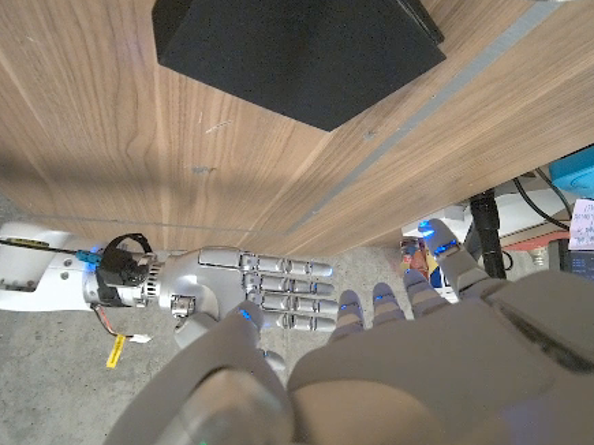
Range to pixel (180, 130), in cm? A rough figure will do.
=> 34 cm
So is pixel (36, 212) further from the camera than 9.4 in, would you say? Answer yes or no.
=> yes
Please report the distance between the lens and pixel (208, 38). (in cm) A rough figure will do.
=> 20 cm
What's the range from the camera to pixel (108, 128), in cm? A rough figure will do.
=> 34 cm
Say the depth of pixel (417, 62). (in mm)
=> 233 mm
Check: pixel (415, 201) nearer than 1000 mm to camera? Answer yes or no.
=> yes
